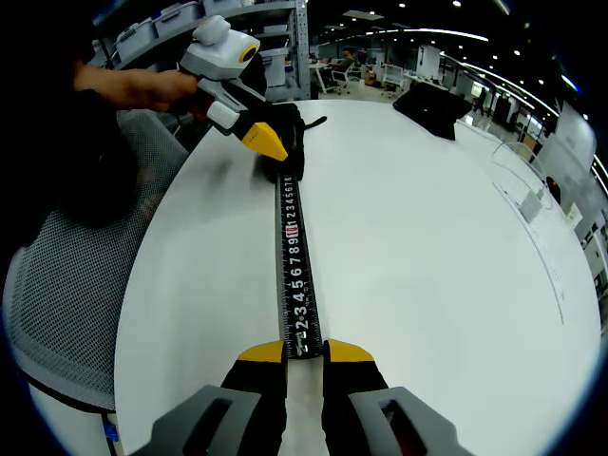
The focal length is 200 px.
**Question:** Let's figure out how wide the tape measure is. [meters]
**Answer:** 0.02

